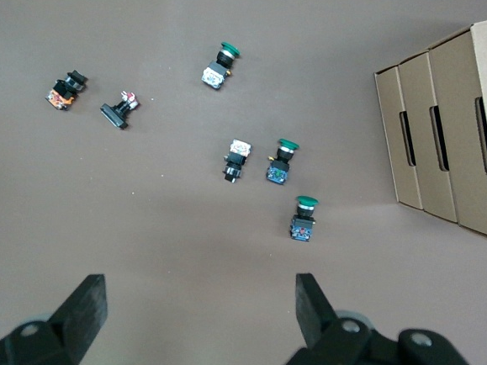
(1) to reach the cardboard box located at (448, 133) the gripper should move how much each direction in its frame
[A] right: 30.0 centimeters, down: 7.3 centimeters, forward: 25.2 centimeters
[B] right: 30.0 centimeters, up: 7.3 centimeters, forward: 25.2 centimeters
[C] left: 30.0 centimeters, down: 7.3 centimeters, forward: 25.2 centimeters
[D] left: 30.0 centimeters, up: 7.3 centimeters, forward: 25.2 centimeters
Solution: B
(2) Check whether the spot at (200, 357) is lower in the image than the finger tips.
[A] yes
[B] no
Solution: A
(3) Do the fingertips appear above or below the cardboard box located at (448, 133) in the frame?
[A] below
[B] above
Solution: A
